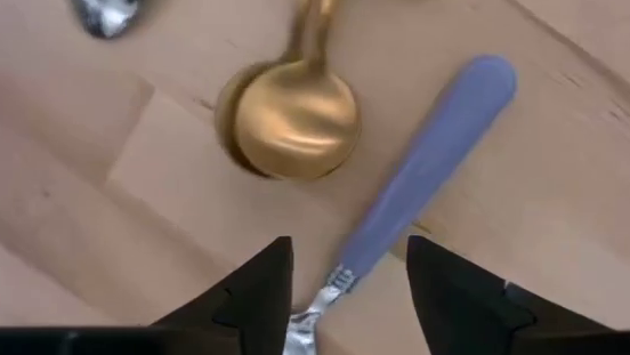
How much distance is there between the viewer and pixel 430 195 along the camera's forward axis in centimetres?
12.7

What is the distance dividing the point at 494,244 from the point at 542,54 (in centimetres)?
6.5

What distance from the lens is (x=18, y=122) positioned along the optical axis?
14.4 cm

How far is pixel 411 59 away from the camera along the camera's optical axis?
0.406 feet

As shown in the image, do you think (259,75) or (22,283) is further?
(22,283)

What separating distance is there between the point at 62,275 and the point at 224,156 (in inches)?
3.40

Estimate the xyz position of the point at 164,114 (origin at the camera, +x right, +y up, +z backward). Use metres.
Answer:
(-0.055, 0.023, -0.137)

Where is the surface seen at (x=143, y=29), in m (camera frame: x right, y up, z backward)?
(-0.061, 0.053, -0.133)

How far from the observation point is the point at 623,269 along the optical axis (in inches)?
4.88

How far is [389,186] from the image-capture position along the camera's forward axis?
0.129m

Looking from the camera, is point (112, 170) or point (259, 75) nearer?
point (259, 75)

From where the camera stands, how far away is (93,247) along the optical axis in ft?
0.485

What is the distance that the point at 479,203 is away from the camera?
5.00 inches

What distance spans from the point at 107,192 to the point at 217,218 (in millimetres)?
45

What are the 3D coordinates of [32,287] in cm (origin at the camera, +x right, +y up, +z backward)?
(-11.8, -4.6, -15.4)

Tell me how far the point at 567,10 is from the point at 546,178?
0.175ft

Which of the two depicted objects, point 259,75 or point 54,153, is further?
point 54,153

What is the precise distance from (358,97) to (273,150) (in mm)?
37

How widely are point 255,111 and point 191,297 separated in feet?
0.265

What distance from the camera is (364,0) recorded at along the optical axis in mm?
123

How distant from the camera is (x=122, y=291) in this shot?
0.149 meters
